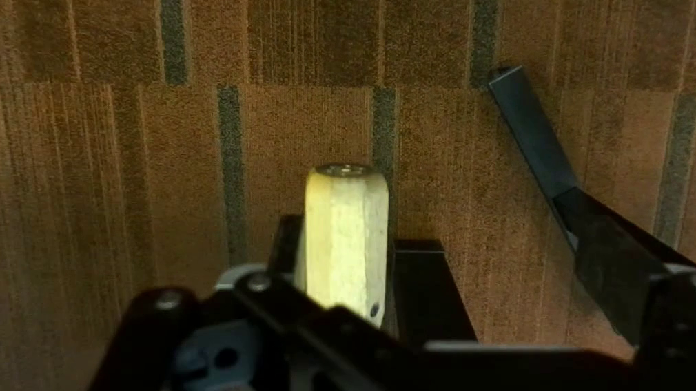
(1) From the camera's point of view, which is nearer: the surface at x=319, y=266 or the surface at x=388, y=47?
a) the surface at x=319, y=266
b) the surface at x=388, y=47
Solution: a
(2) Let me know the depth of the surface at x=674, y=58.
a) 0.688 m
b) 0.461 m
c) 1.026 m
Solution: c
(3) Find the depth of the surface at x=327, y=160.
a) 5.072 m
b) 3.051 m
c) 1.835 m
d) 1.104 m
Solution: d
(4) Check: the surface at x=74, y=259 nearer than 0.5 m to camera?
a) Yes
b) No
Solution: b
(5) Determine the distance from the surface at x=111, y=221 to the surface at x=319, y=266.
a) 1.867 m
b) 1.089 m
Solution: b
(6) Quick one: depth of the surface at x=111, y=221?
a) 0.581 m
b) 0.290 m
c) 2.331 m
d) 1.164 m
Solution: d
(7) How much distance separates the camera from the surface at x=196, y=17?
a) 1.539 m
b) 3.444 m
c) 2.302 m
d) 1.028 m
Solution: d
